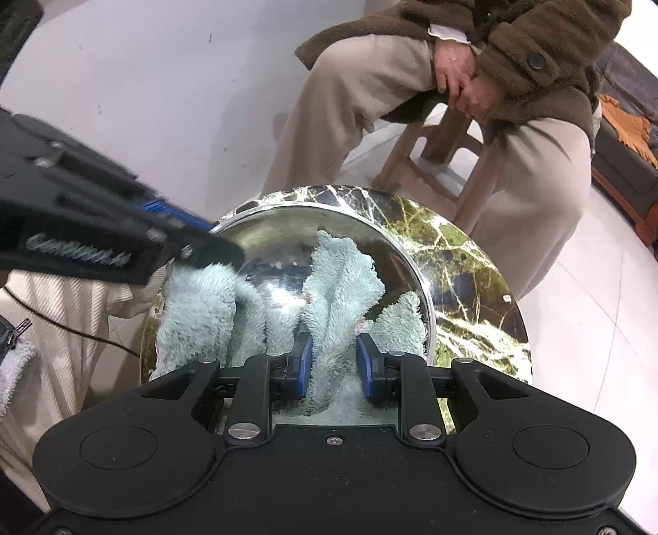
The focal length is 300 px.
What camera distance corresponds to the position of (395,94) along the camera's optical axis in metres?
0.528

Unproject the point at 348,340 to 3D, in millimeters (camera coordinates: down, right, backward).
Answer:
(30, 6, -128)

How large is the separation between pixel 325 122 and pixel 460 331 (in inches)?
18.70

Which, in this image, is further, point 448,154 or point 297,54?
point 448,154

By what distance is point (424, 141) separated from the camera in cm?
103.3

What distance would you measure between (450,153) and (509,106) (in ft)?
2.174

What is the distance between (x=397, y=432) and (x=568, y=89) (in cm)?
58.9

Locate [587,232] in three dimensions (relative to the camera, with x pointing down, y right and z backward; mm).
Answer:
(-161, 1135, -1028)

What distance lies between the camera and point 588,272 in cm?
90.6

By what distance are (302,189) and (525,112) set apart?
410 mm

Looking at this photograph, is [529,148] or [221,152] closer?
[529,148]

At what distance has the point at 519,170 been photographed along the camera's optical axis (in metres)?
0.421

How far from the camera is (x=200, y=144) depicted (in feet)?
2.016

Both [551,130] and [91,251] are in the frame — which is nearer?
[91,251]

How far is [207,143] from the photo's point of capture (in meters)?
0.626

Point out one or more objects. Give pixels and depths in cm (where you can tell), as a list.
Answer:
- green towel (341, 288): 13.7 cm
- marble worktop (473, 288): 23.4 cm
- steel bowl (291, 236)

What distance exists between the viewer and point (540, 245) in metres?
0.401

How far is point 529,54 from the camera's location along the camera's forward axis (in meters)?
0.323
